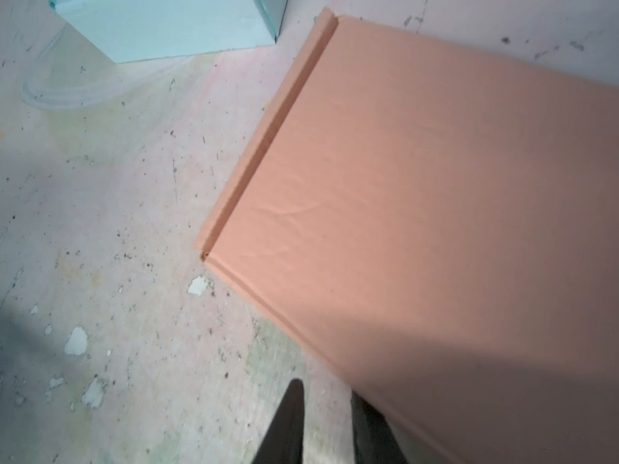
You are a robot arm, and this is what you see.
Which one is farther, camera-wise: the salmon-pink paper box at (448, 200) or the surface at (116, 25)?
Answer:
surface at (116, 25)
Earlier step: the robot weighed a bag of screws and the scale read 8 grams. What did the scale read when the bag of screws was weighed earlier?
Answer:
The scale read 8 grams.
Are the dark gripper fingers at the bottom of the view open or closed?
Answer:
Open
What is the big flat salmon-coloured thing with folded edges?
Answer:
A cardboard box
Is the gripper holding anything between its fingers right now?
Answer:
No, nothing visible
